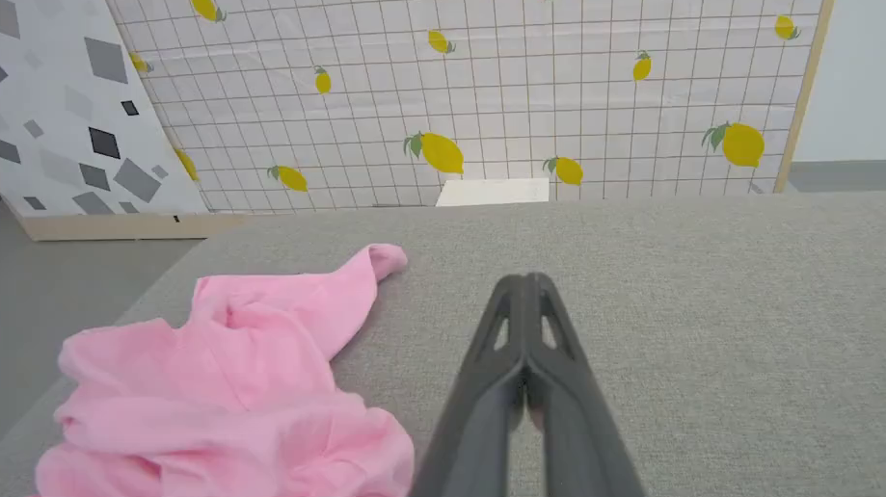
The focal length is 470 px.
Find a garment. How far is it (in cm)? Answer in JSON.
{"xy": [225, 476], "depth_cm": 17.9}
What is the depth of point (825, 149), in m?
1.075
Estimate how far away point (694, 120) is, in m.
0.880
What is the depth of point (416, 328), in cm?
31.8
